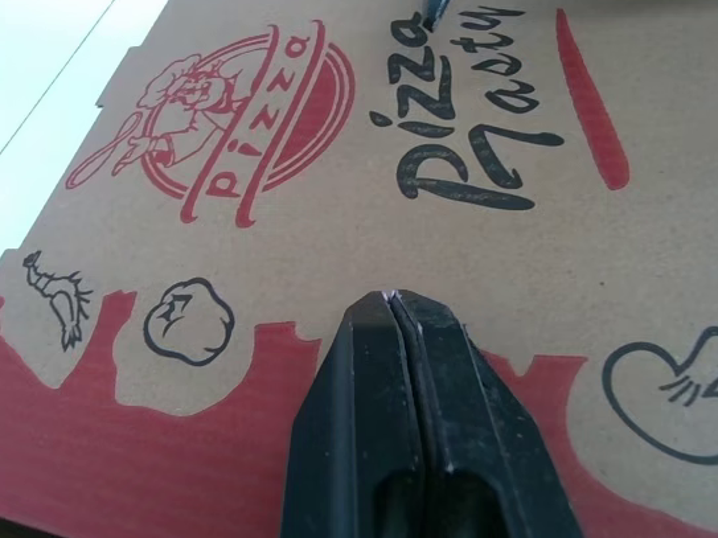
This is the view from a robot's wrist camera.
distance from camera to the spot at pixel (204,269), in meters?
approximately 0.128 meters

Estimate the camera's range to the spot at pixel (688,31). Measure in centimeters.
approximately 12.6 centimeters

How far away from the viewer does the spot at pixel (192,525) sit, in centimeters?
approximately 9.2 centimeters

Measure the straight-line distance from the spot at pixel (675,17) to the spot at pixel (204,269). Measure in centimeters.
approximately 13.3 centimeters

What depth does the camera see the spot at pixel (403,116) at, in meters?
approximately 0.137 meters

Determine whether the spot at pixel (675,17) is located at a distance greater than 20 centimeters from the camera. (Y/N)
N

